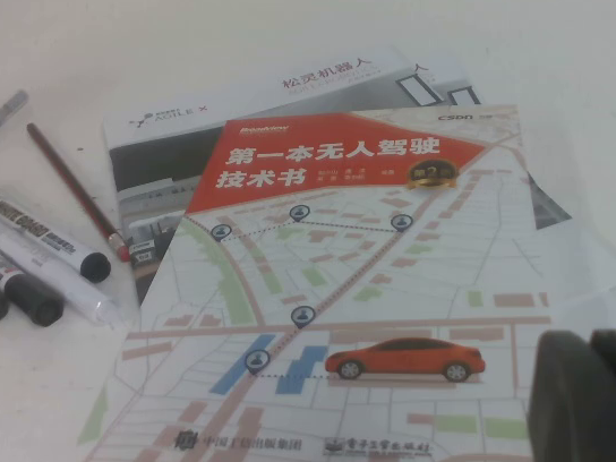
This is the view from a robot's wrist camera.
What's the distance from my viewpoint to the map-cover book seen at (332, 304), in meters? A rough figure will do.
0.30 m
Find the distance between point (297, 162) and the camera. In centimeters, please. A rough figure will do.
39 cm
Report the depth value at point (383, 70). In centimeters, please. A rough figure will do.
50 cm
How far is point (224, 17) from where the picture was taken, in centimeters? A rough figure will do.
64 cm
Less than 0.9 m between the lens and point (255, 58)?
yes
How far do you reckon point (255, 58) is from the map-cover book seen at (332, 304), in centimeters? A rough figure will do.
31 cm
